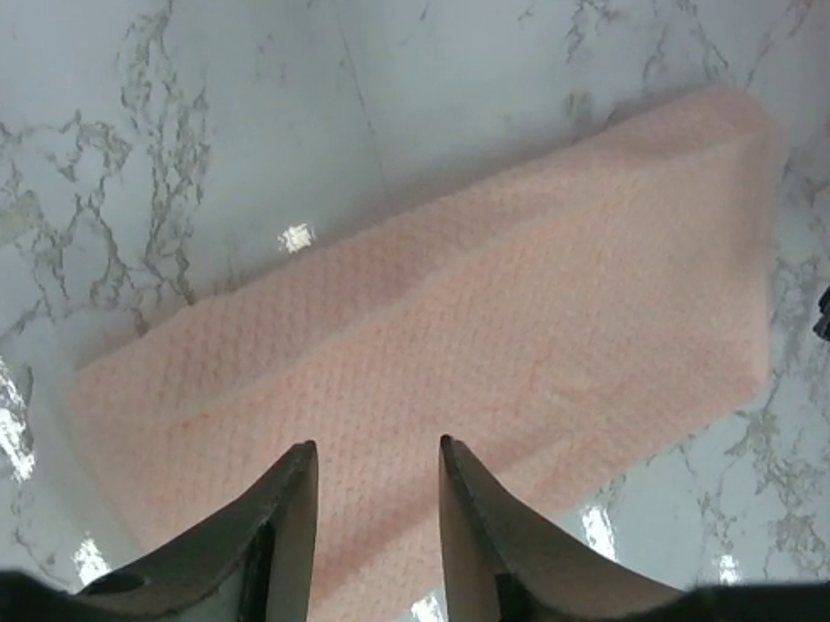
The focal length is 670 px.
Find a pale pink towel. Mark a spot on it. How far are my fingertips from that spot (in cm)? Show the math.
Where the fingertips would meet: at (374, 459), depth ~ 14.9 cm
Pale pink towel: at (563, 314), depth ~ 23.8 cm
Forward = object depth - fingertip depth = 23.8 - 14.9 = 8.9 cm
Right of the fingertips ~ 6.6 cm
Down from the fingertips ~ -4.1 cm
Total distance = sqrt(forward**2 + right**2 + down**2) = sqrt(8.9**2 + 6.6**2 + (-4.1)**2) = 11.8 cm
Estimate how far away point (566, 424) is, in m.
0.247
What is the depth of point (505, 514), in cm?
10.3
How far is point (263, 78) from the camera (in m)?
0.199
